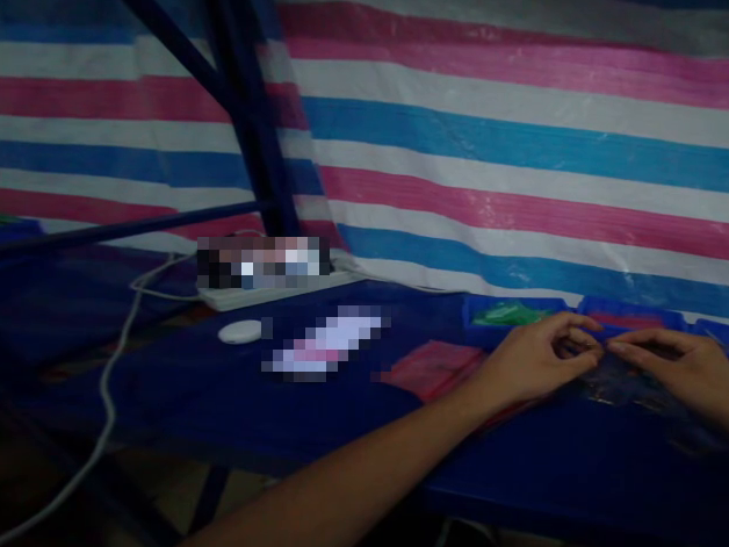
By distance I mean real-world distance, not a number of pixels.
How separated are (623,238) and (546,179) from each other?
0.169 m

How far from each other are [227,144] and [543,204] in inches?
20.56

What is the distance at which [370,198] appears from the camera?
2.285 feet

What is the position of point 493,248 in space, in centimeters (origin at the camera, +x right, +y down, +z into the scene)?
(19.4, -5.5, 58.6)

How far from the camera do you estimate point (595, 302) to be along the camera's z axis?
1.570ft

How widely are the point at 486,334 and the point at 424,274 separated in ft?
0.883

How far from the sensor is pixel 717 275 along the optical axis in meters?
0.434

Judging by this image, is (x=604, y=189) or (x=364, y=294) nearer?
(x=604, y=189)

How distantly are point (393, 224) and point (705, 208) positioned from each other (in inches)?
20.04

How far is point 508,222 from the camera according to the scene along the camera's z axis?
562 mm

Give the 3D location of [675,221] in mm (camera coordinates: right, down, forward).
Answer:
(436, -108, 443)

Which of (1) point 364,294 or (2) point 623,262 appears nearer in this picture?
(2) point 623,262

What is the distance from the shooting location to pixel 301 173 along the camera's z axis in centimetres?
70.4

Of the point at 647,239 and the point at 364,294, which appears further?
the point at 364,294

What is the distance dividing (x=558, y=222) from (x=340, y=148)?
38.6 cm

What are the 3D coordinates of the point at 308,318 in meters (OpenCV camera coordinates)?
(-0.086, 0.100, 0.726)

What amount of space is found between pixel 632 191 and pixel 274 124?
21.56 inches

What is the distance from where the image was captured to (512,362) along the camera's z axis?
0.316 meters

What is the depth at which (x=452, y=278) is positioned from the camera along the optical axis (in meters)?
0.682

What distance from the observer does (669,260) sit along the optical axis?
18.45 inches

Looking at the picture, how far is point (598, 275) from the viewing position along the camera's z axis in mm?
527
